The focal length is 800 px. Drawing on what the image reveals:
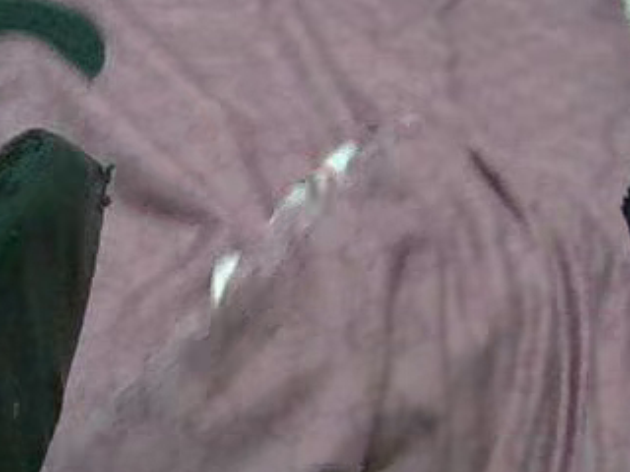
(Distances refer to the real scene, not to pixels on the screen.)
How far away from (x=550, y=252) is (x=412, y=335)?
105 mm

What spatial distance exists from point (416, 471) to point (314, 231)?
0.267 feet

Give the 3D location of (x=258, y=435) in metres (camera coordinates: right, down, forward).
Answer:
(-0.016, 0.055, 0.232)

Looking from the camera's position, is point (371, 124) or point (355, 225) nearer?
point (355, 225)

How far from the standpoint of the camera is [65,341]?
0.300ft

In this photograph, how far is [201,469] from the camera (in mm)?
225

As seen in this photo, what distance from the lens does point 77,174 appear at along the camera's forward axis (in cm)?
9.3

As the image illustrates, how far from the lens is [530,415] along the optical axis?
0.977 feet

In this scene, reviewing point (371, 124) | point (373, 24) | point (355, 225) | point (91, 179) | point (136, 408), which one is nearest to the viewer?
point (91, 179)

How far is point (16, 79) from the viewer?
1.294ft

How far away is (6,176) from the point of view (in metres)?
0.081

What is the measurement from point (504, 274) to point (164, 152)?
0.169 m

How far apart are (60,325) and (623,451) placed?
0.293 meters

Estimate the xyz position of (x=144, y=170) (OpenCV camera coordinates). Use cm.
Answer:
(-7.8, -3.1, 37.0)

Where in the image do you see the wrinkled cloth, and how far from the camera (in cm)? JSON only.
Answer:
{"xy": [365, 329], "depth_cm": 25.6}

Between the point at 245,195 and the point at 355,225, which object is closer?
the point at 355,225

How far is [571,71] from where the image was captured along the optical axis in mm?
542

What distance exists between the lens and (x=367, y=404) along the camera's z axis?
25.1 centimetres
